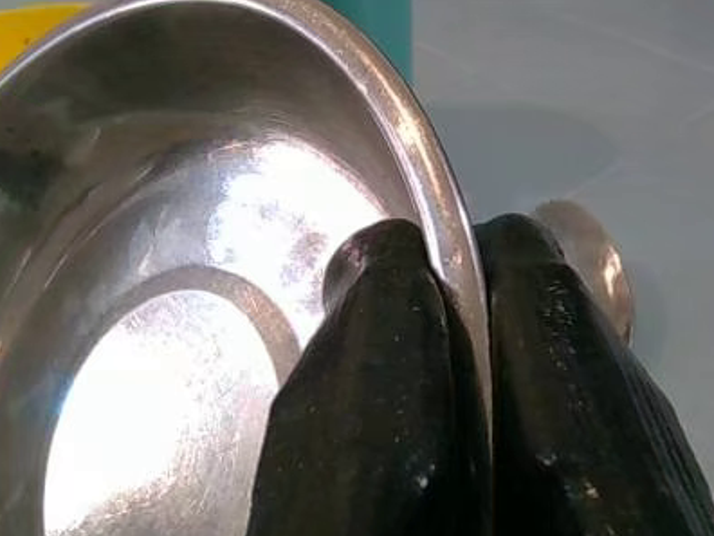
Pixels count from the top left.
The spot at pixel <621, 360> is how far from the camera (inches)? 2.6in.
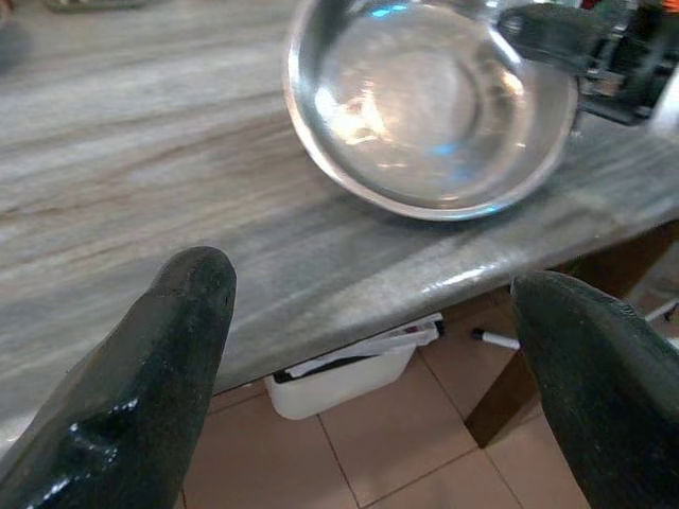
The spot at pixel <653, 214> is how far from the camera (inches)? 8.9in.
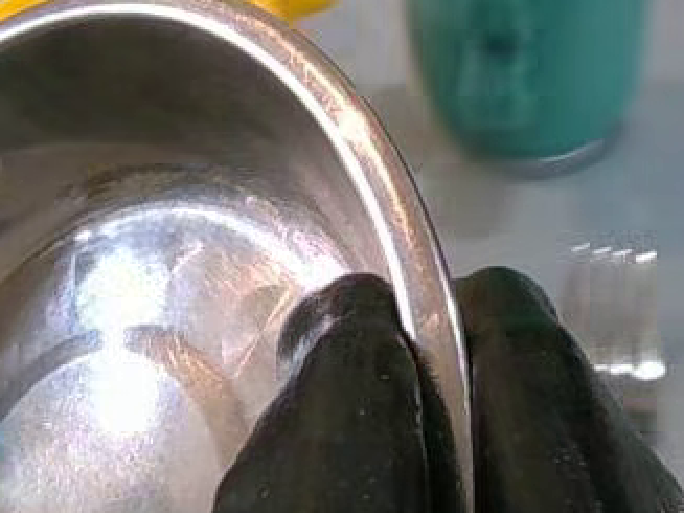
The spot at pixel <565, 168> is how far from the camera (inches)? 10.8in.
